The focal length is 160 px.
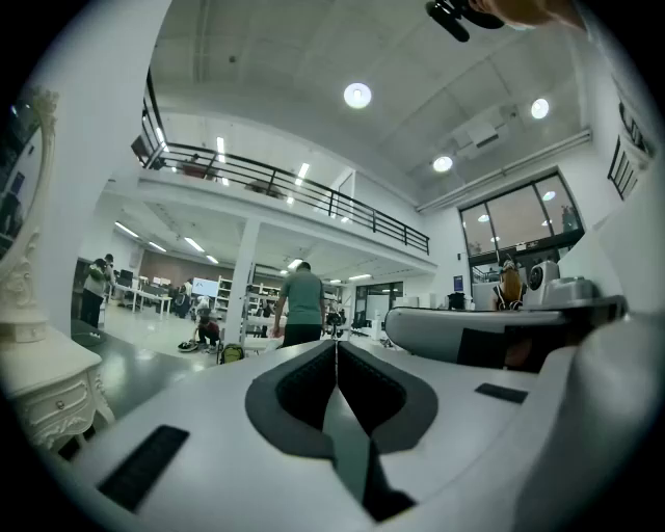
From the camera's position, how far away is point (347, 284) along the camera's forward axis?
521.7 cm

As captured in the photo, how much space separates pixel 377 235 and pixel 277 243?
2194mm

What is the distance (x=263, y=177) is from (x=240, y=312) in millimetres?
2462

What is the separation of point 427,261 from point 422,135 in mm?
3342

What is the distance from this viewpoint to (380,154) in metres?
3.587

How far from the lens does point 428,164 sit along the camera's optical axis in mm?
3564

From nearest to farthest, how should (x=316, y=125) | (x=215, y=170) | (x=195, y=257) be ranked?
(x=215, y=170)
(x=316, y=125)
(x=195, y=257)

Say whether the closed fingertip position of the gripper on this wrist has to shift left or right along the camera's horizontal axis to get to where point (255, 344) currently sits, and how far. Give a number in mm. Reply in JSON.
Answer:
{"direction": "left", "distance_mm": 1379}

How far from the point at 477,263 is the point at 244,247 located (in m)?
5.333

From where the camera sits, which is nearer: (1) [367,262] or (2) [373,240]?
(2) [373,240]

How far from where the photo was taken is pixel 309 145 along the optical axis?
3.189m

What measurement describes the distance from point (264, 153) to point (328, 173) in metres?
1.872

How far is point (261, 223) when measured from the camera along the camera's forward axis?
2.420 meters

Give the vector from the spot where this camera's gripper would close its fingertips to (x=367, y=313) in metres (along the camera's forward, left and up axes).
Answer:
(5.429, -1.154, -1.785)

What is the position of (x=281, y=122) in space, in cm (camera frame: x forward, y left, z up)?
(266.4, 121.1, 314.1)

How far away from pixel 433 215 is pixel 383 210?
2.121 meters

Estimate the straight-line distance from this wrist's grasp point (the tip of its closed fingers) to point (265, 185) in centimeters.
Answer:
318.3

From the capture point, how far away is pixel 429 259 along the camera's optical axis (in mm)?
4255

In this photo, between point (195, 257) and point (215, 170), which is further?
point (195, 257)

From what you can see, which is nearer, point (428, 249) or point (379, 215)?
point (379, 215)

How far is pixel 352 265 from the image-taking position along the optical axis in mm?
4316

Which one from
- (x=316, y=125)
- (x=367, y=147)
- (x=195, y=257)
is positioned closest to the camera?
(x=316, y=125)

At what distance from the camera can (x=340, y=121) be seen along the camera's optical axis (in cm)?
283.0

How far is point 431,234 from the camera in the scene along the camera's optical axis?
4.724m

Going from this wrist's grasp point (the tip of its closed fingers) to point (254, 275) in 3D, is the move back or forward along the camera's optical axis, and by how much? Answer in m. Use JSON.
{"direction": "forward", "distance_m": 2.203}

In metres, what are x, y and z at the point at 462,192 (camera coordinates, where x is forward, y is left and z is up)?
(3.424, -3.532, 1.967)

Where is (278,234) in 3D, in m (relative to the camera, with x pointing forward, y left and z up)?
(2.785, 1.052, 0.541)
